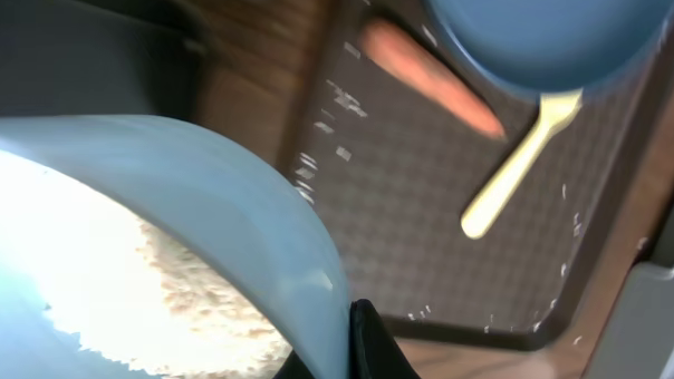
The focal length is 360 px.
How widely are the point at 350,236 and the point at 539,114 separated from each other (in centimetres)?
18.2

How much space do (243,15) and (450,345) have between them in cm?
31.0

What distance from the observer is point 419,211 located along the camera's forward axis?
28.4cm

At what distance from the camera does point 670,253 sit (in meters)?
0.335

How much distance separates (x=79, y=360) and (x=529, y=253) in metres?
0.326

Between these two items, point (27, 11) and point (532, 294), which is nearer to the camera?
point (27, 11)

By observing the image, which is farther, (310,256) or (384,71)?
(384,71)

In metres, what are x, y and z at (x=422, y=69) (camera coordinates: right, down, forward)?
(0.056, -0.079, 0.236)

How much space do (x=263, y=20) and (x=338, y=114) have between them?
0.076 m

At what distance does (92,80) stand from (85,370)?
0.166m

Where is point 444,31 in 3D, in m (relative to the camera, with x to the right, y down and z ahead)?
(0.076, -0.112, 0.255)

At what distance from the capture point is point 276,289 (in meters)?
0.067

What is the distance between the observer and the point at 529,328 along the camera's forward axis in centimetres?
34.0

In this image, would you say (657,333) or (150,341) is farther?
(657,333)

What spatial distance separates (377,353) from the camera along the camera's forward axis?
65mm

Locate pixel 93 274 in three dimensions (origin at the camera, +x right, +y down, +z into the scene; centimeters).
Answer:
(-7.7, 2.7, 11.5)

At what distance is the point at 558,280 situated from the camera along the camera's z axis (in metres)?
0.336

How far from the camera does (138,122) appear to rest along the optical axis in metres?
0.084

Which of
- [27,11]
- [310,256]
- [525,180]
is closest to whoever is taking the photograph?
[310,256]

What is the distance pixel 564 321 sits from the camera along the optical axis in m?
0.342

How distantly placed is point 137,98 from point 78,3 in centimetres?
5.7

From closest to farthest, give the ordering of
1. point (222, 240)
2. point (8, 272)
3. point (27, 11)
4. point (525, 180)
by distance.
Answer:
point (222, 240) < point (8, 272) < point (27, 11) < point (525, 180)

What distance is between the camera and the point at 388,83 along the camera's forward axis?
0.255 meters
